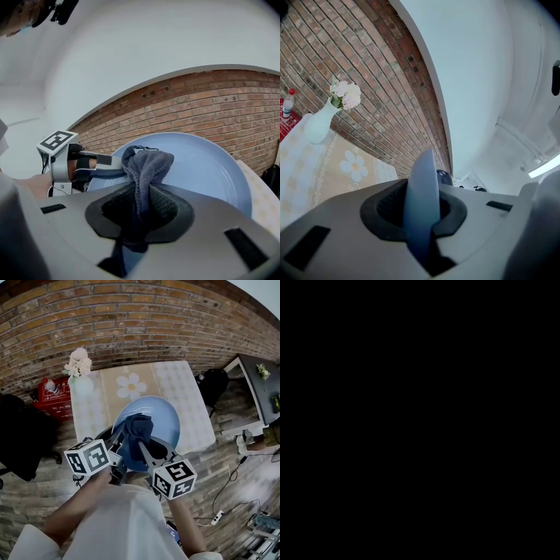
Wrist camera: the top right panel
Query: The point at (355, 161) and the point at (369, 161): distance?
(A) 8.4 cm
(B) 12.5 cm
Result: B
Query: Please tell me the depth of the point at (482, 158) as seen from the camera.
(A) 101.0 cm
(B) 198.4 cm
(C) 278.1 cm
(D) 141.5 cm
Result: C
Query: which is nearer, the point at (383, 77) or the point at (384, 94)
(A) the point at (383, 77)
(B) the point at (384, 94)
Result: A
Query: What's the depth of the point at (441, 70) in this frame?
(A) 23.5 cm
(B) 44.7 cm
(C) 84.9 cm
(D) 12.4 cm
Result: B
